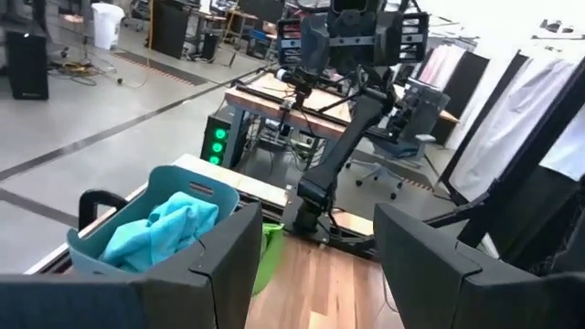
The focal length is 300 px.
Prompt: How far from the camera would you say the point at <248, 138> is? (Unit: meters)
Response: 2.476 m

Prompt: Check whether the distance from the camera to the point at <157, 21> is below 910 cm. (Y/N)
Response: Y

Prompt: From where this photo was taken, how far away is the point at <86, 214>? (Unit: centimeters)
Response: 59.6 cm

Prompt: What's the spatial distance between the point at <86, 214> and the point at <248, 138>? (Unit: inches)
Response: 75.2 in

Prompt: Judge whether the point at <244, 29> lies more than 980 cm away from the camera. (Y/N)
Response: N

